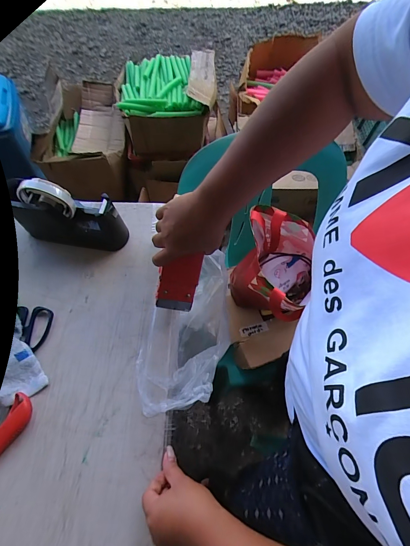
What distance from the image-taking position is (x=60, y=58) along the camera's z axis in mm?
2006

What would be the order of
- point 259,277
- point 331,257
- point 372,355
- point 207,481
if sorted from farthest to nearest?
point 207,481 → point 259,277 → point 331,257 → point 372,355

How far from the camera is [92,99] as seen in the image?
1.220m

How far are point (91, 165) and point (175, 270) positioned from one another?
84.9cm

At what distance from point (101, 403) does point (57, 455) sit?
0.085m

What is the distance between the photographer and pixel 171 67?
1.180 meters

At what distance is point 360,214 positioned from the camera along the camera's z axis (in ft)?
0.651

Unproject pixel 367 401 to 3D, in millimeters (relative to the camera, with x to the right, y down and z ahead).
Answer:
(82, 65, 151)

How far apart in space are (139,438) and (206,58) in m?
1.328

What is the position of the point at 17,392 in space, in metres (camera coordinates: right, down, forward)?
(-0.279, 0.177, 0.441)

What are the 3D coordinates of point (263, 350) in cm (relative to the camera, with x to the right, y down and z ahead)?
(14.3, 18.8, 72.0)

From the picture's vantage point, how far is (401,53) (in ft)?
0.751

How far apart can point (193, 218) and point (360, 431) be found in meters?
0.277

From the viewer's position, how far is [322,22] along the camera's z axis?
2078mm

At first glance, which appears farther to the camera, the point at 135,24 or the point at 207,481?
the point at 135,24

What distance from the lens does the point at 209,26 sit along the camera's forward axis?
217.5cm

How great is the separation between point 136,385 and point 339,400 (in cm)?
34.7

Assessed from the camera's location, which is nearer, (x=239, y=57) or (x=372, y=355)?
(x=372, y=355)

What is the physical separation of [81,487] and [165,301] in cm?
27.1

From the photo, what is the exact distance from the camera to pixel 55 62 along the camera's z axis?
6.539 ft

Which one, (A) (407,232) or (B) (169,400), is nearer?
(A) (407,232)

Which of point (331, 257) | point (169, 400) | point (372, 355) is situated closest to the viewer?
point (372, 355)

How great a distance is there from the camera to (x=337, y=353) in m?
0.183
